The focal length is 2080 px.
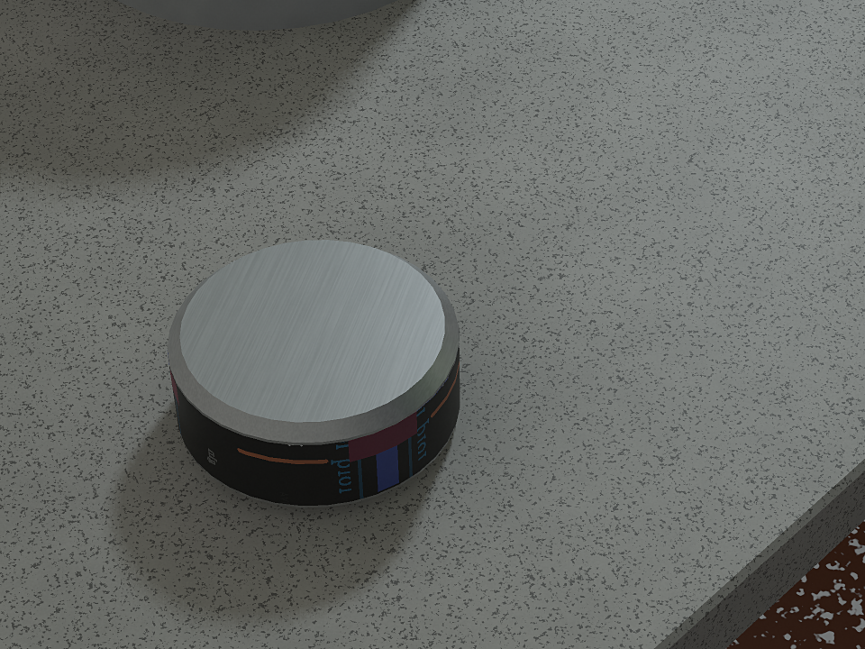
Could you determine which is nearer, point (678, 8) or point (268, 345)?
point (268, 345)

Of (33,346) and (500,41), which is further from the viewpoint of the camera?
(500,41)

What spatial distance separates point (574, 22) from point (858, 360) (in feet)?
0.647

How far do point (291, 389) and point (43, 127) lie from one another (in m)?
0.197

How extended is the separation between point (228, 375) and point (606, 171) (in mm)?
179

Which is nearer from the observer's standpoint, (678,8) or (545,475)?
(545,475)

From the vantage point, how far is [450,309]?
61.3 centimetres

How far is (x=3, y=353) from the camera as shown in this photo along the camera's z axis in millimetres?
649

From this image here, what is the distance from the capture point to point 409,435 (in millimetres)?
590

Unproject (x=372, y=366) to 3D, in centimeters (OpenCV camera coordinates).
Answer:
(-1.7, 1.2, 59.2)

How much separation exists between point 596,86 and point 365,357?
193 millimetres

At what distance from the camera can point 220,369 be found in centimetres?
59.2

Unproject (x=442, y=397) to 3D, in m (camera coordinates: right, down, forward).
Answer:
(0.003, 0.021, 0.596)

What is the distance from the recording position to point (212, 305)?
61.2 cm

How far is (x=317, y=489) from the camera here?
589 millimetres

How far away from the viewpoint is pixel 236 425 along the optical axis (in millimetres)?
580

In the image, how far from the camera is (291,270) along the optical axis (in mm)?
622
